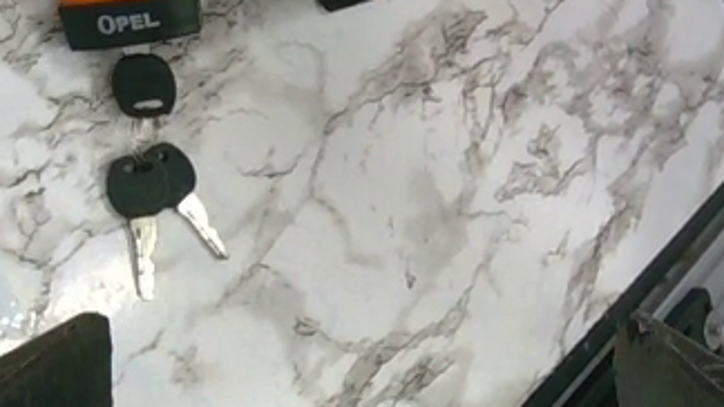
Would a gripper entering from the left border of the photo reach the padlock sooner than one entering from the right border? Answer: yes
If the image is read out row by row starting from the top, is the small key at <168, 157> reached after the padlock? Answer: yes
If you index the photo as a matrix with rows counted from the top, does the padlock sit in a later row than the small key at <168, 157>? Answer: no
